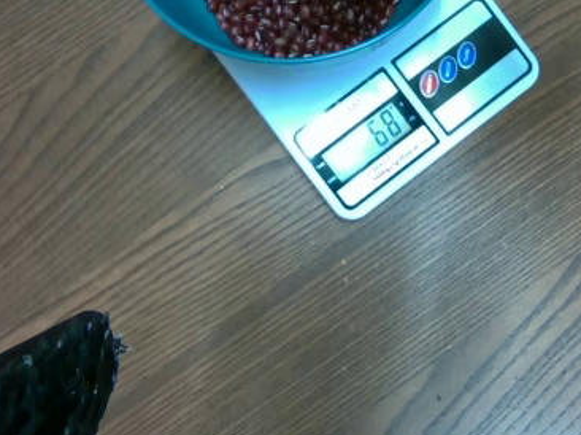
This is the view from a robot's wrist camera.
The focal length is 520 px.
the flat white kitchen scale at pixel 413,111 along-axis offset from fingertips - 21.5 centimeters
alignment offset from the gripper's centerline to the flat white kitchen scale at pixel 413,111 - 2.7 centimeters right; 3.6 centimeters down
